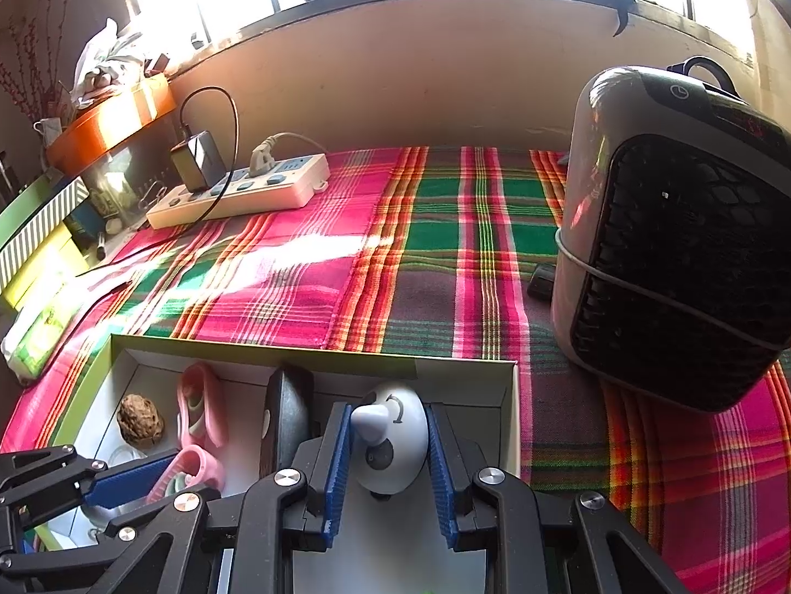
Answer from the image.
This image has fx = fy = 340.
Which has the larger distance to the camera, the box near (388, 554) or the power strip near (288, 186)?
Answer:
the power strip
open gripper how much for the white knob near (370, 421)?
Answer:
approximately 12 millimetres
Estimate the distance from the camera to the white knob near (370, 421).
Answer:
approximately 109 millimetres
